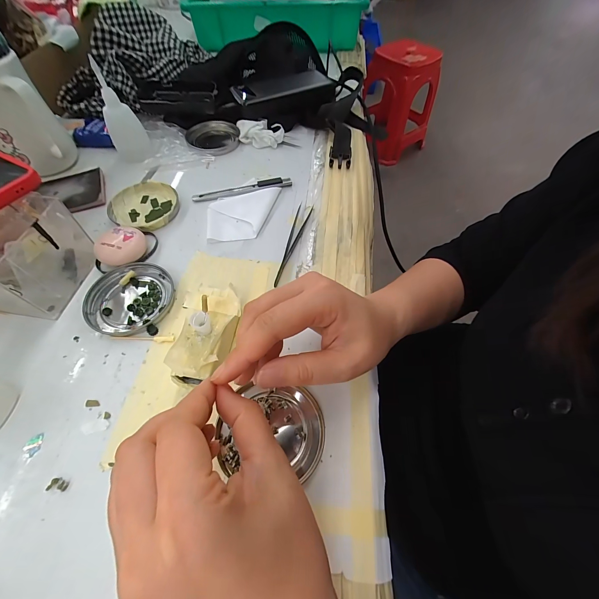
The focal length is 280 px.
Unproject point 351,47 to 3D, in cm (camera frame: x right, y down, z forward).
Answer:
(11.2, -54.5, 60.4)

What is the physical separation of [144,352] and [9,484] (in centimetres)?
11.7

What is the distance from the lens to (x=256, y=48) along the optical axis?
0.471m

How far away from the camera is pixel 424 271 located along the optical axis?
30.5 cm

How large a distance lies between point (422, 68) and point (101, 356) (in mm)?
1886

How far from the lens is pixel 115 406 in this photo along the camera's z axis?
223mm

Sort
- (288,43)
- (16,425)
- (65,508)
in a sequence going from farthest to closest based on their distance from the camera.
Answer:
(288,43), (16,425), (65,508)

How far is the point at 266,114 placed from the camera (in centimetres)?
41.7

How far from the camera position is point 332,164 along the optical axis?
14.78 inches

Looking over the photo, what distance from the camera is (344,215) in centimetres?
33.2

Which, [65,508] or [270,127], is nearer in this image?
[65,508]

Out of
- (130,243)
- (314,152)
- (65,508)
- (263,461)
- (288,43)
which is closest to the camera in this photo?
(263,461)

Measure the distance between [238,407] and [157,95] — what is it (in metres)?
0.484

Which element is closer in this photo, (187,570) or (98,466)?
(187,570)

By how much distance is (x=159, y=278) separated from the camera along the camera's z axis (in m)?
0.287

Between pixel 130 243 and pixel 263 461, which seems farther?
pixel 130 243

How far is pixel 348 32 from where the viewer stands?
55.8 centimetres

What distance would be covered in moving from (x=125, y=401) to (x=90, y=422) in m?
0.027

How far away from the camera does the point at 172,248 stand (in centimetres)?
31.0

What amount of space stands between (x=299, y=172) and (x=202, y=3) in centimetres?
45.2

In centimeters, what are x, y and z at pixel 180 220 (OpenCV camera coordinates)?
(-14.3, -9.5, 33.7)

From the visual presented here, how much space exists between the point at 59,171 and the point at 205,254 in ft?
0.812

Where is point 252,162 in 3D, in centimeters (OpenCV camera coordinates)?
(-6.7, -19.5, 39.7)
